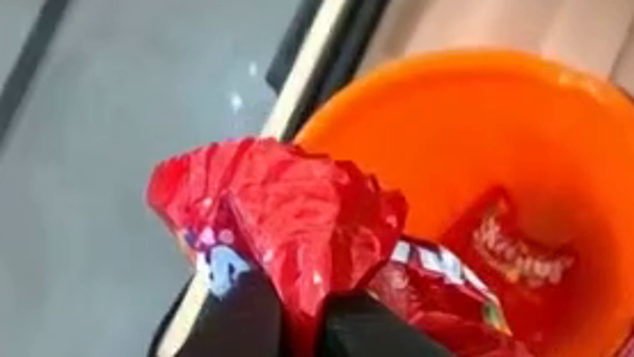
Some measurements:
Check: the red candy at (x=280, y=229) nearer than 50 mm to camera?
nope
Check: pixel (x=211, y=5) nearer than 2000 mm to camera?
yep
Check: pixel (x=474, y=35) nearer than 180 mm to camera?
nope
Check: pixel (x=127, y=24) nearer than 2000 mm to camera?
yep
Check: pixel (x=200, y=1) nearer than 1000 mm to camera?
nope
Check: pixel (x=532, y=101) nearer than 520 mm to camera?
yep
